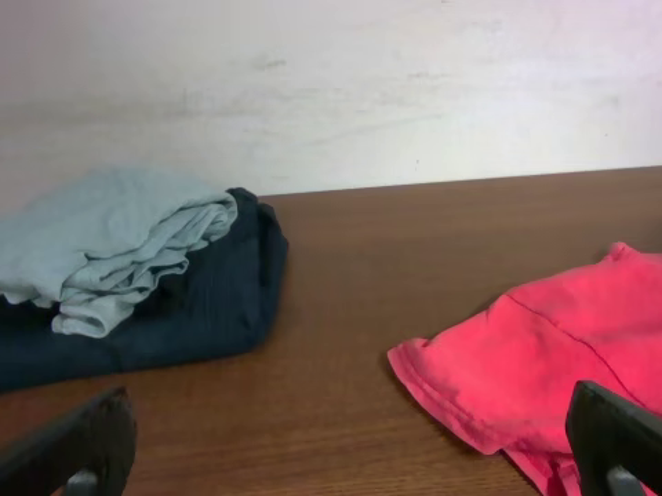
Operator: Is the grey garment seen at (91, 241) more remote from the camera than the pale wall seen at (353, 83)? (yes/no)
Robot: no
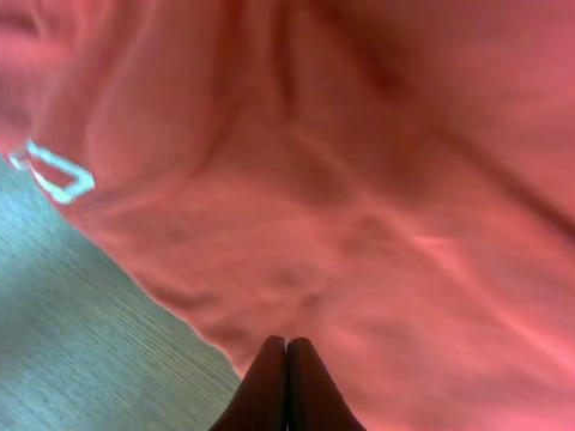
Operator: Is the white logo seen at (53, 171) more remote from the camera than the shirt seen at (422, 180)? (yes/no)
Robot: yes
